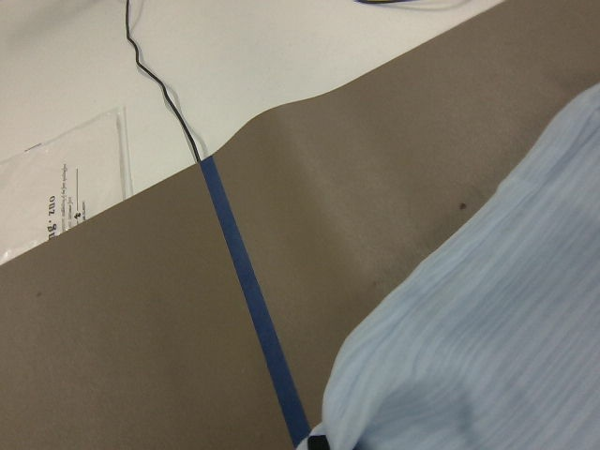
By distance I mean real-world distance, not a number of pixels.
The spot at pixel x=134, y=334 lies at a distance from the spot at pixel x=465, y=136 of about 221 mm.
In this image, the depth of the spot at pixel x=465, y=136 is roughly 249 mm.
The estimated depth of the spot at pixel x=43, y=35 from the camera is 668 mm.
